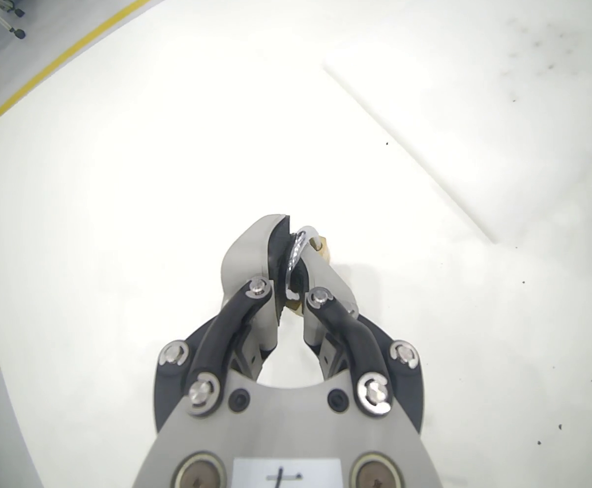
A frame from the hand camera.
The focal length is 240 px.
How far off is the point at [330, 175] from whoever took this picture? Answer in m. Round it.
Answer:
0.18 m
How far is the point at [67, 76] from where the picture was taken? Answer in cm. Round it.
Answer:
23 cm
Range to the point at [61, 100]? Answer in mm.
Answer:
223 mm
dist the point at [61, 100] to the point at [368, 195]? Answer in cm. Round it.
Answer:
33 cm
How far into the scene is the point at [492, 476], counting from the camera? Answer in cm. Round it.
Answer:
15 cm
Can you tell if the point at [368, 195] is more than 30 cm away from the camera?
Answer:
nope
